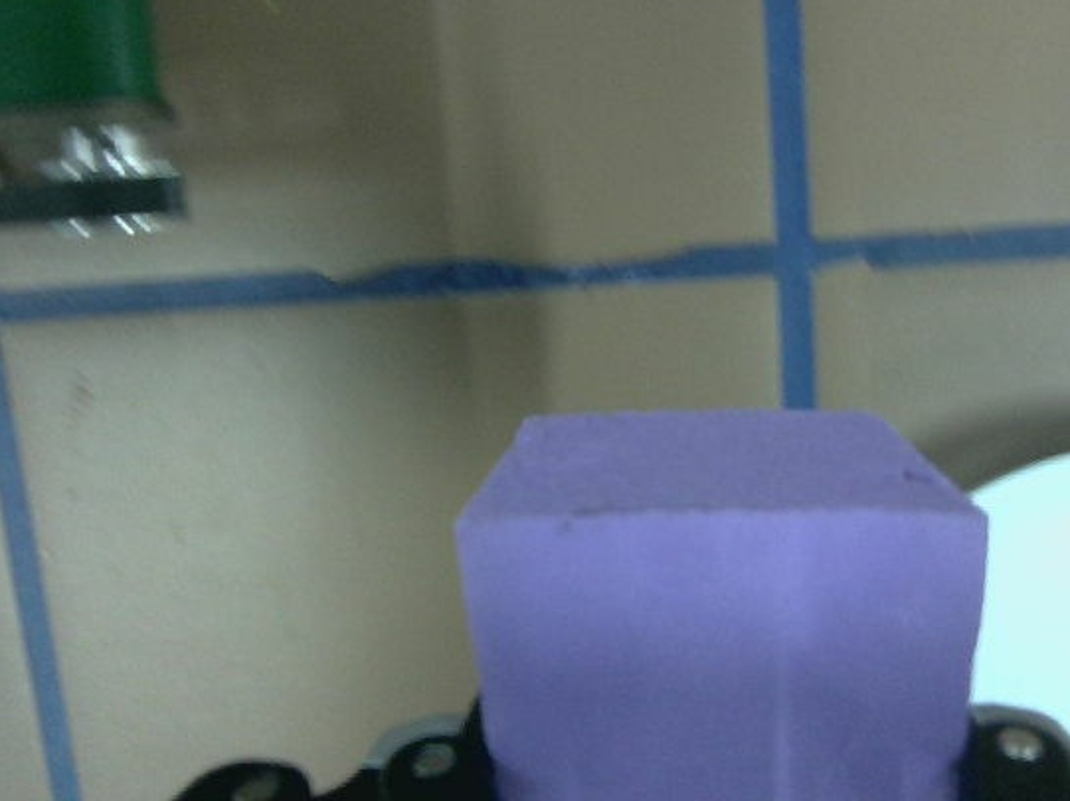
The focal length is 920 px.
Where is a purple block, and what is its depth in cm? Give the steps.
Pixel: (724, 604)
Endpoints: (467, 606), (980, 606)
Size in the image = 980 - 467 = 513 px
True size ~ 6.0 cm
Distance from the camera = focal length * true size / size in the image = 920 * 6.0 / 513 = 10.8 cm
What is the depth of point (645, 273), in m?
0.261
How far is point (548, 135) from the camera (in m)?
0.257
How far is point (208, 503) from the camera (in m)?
0.282
